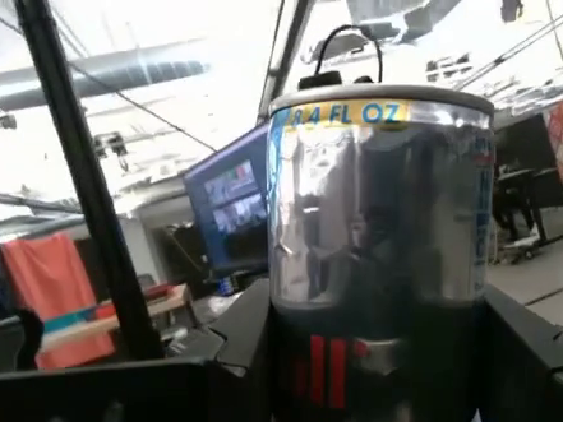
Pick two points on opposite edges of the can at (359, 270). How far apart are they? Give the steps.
Actual size ≈ 4.6 cm
Opposite edges: (270, 270), (484, 270)
Size in the image = 484 - 270 = 214 px
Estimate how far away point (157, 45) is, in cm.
339.9
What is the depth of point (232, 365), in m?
0.066
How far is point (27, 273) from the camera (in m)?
3.212
